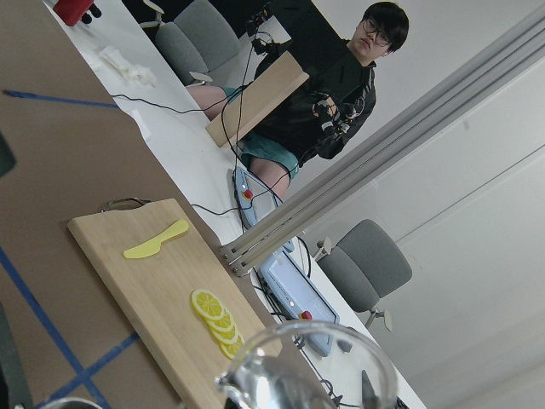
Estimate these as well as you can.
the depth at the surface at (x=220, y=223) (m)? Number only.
1.081
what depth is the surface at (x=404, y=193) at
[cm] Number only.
252.4
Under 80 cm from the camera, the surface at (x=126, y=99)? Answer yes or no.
no
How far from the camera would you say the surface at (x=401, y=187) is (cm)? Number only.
252.5
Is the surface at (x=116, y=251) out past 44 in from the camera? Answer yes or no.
no
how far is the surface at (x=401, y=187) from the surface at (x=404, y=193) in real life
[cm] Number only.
4.4
